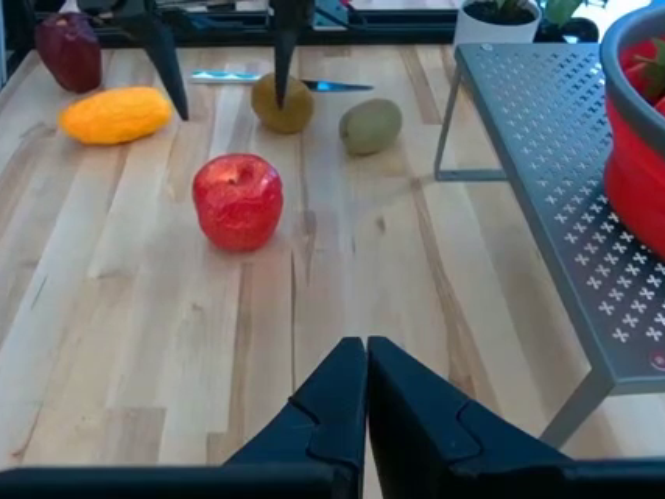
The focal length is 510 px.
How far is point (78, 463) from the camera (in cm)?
32.4
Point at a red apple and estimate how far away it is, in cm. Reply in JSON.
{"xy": [239, 181], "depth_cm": 40.7}
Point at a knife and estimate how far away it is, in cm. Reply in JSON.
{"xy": [203, 77], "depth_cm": 63.6}
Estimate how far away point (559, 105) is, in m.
0.362
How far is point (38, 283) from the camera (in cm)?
42.2
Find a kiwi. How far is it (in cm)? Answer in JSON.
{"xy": [372, 119], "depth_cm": 52.0}
